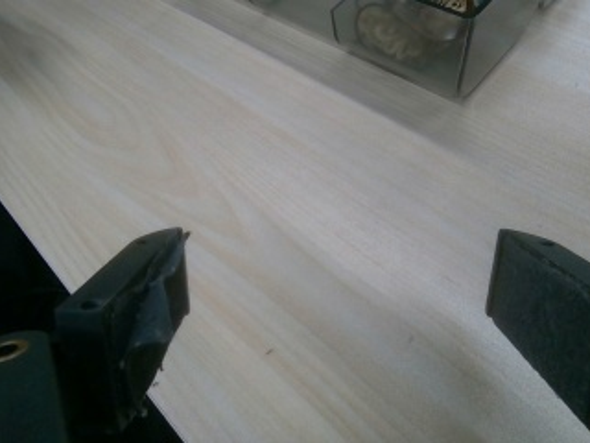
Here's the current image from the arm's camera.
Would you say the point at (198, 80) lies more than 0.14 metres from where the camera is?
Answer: yes
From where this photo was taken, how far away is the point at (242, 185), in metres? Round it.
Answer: approximately 0.17 metres
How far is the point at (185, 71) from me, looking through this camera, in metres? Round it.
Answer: approximately 0.21 metres
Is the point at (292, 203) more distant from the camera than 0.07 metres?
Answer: yes
